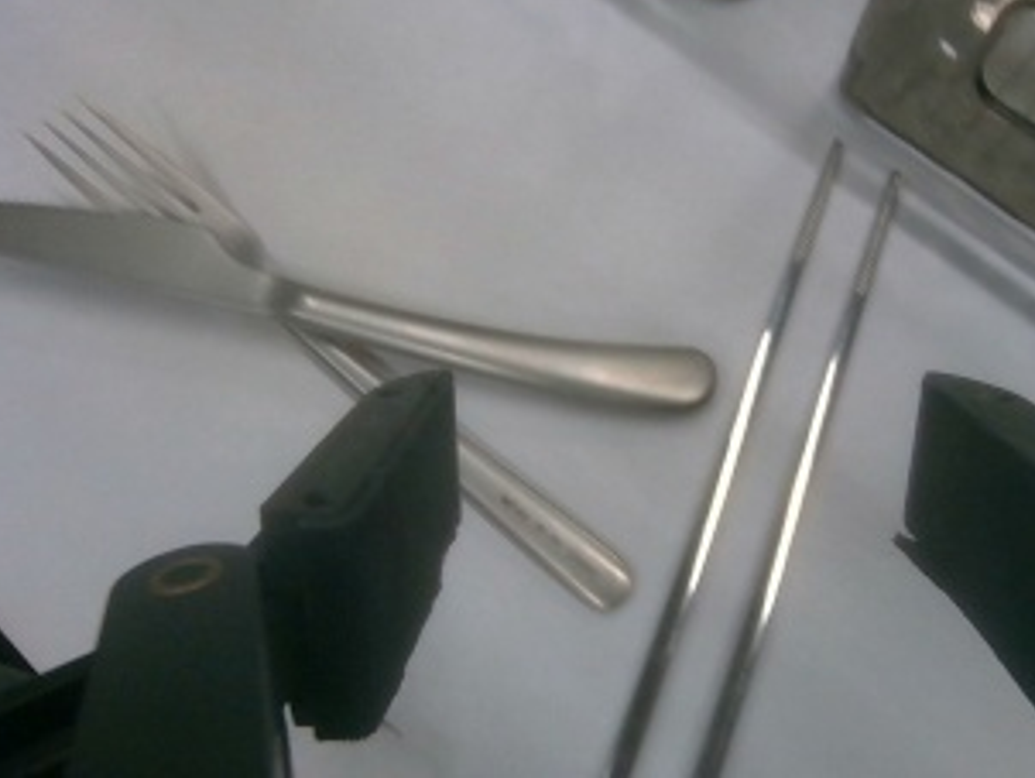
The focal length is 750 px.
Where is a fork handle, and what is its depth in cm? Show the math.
Pixel: (618, 375)
Edges: (291, 321), (711, 384)
Size in pixels = sqrt((711 - 291)**2 + (384 - 321)**2) = 425 px
Real size ~ 10.9 cm
Depth = focal length * real size / size in pixels = 750 * 10.9 / 425 = 19.2 cm
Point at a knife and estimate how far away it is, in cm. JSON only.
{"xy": [159, 255], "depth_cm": 19.2}
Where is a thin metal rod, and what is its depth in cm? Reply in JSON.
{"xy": [704, 529], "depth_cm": 18.5}
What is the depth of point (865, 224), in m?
0.208
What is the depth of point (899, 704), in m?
0.173
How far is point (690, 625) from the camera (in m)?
0.179
